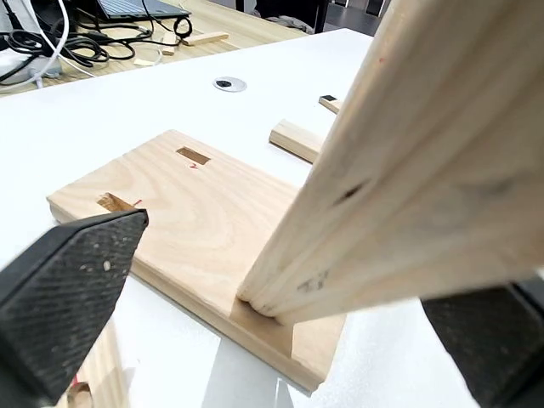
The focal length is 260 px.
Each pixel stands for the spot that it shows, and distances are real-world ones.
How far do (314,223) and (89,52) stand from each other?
61.1 centimetres

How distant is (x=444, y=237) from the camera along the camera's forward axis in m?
0.06

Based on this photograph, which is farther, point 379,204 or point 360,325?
point 360,325

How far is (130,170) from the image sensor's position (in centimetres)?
19.5

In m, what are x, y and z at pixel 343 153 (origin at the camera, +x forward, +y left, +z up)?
(0.064, -0.018, 0.015)

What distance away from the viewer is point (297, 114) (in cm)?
41.0

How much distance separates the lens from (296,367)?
14.8cm

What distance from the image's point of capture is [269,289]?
0.11 meters

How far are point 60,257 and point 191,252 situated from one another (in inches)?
4.60

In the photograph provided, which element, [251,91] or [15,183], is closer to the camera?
[15,183]

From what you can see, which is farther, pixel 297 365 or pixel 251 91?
pixel 251 91

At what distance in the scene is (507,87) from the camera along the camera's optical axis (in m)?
0.04

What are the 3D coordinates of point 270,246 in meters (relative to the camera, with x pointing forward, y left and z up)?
(0.102, 0.000, -0.014)

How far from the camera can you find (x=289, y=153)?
332 millimetres

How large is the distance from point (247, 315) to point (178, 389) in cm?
5.7

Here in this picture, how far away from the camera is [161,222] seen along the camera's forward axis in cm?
16.8

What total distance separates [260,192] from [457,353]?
0.17 metres

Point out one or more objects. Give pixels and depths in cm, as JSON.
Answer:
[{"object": "board", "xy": [196, 195], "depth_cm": 21.3}]
